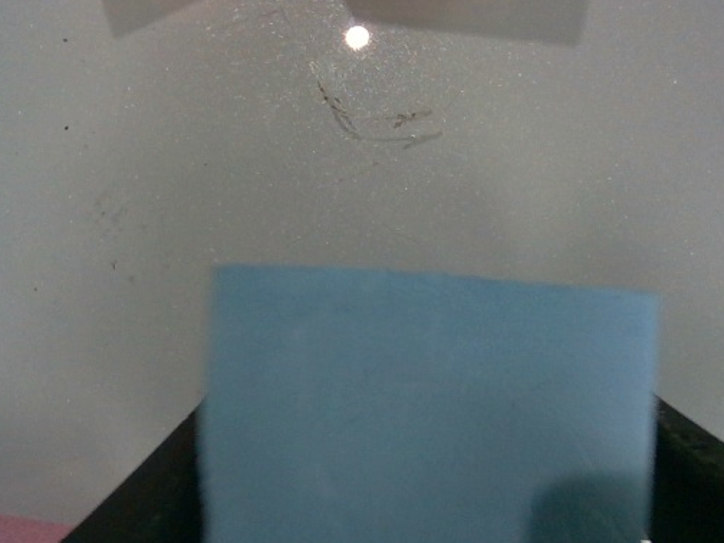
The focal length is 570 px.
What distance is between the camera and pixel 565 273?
142 mm

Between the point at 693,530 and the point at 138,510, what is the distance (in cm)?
7.2

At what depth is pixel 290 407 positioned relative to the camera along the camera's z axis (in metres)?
0.077

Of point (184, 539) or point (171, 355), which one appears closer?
point (184, 539)

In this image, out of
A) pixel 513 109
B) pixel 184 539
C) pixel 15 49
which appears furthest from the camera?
pixel 15 49

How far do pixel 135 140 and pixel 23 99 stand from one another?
43 millimetres

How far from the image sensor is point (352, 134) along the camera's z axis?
0.504 ft

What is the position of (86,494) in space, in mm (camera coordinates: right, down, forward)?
(-79, 64, 162)

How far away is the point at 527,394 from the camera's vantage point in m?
0.075

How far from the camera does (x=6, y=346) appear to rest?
0.562 feet

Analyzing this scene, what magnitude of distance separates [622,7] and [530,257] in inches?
2.63

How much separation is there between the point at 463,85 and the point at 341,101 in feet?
0.107

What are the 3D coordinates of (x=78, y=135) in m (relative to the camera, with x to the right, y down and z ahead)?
(-0.086, -0.041, 0.171)

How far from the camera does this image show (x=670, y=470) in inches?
3.12

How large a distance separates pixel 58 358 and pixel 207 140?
79 millimetres

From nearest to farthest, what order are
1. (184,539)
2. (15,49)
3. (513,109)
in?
(184,539) → (513,109) → (15,49)

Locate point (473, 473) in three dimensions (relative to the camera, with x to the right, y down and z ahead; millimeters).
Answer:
(14, 26, 74)

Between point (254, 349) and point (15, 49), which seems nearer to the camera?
point (254, 349)

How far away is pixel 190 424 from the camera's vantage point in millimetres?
80

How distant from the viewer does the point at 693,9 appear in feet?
0.457

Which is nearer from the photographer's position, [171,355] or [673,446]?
[673,446]

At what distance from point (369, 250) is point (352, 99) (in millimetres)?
41

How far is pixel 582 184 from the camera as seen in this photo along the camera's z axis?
142 millimetres
